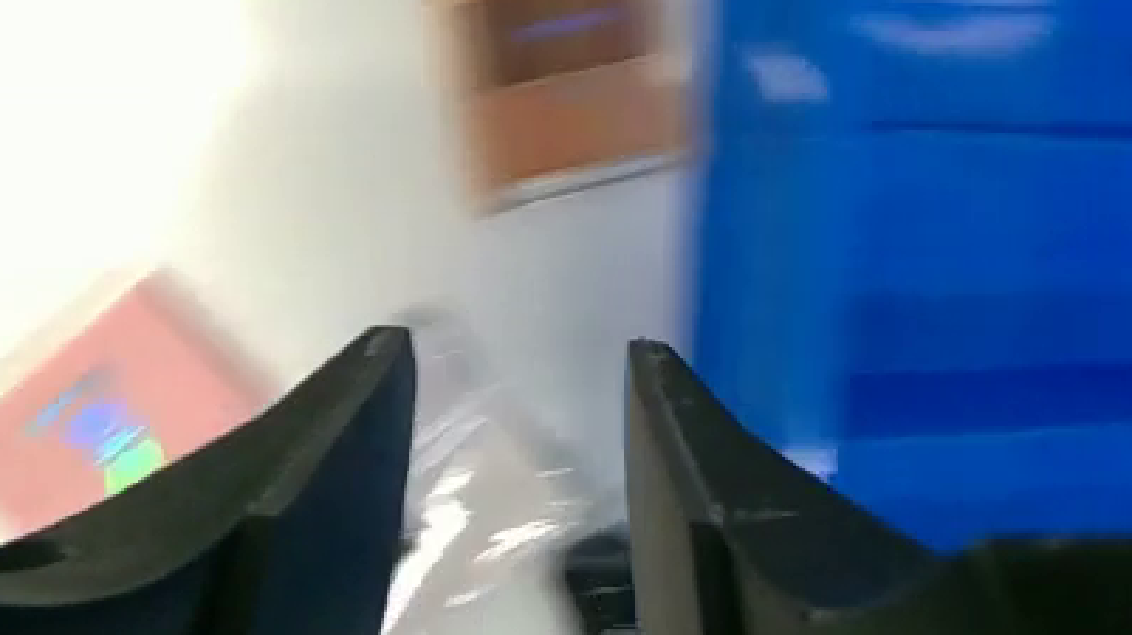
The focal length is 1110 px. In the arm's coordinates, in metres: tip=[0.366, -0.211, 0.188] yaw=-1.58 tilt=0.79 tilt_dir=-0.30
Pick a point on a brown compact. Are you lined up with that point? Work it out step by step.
Brown compact: pixel (563, 69)
Spot straight below the gripper: (368, 210)
Error right in the picture ≈ 0.055 m
Error up in the picture ≈ 0.040 m
Picture right, in the arm's axes = (cos(yaw), sin(yaw)) = (cos(-1.58), sin(-1.58)) = (-0.009, -1.000)
Picture up, in the arm's axes = (-sin(yaw), cos(yaw)) = (1.000, -0.009)
Move = error right × picture right + error up × picture up = 0.055 × (-0.009, -1.000) + 0.040 × (1.000, -0.009) = (0.040, -0.055) m
New position = tip + move = (0.366, -0.211) + (0.040, -0.055) = (0.406, -0.266) m
Distance to move = √(0.040² + (-0.055)²) = 0.068 m
Lined up (within 0.02 m)? 0.068 ≥ 0.02, so no
